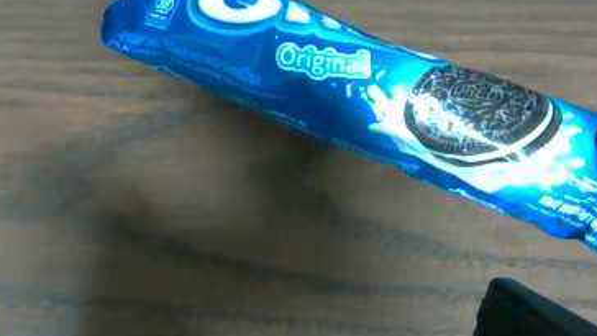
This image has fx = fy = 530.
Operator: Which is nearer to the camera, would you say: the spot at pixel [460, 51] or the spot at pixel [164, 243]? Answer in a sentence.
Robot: Between the spot at pixel [460, 51] and the spot at pixel [164, 243], the lens is nearest to the spot at pixel [164, 243].
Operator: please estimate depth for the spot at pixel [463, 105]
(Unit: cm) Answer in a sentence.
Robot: The z-distance from the camera to the spot at pixel [463, 105] is 17.7 centimetres.
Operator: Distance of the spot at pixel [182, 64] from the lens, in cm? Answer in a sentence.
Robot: The estimated depth of the spot at pixel [182, 64] from the camera is 18.6 centimetres.
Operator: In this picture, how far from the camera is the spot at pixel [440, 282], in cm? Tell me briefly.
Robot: The spot at pixel [440, 282] sits 20.3 centimetres from the camera.
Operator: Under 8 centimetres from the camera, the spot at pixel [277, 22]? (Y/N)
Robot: N.
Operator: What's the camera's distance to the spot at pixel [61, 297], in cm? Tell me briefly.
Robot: The spot at pixel [61, 297] sits 18.6 centimetres from the camera.
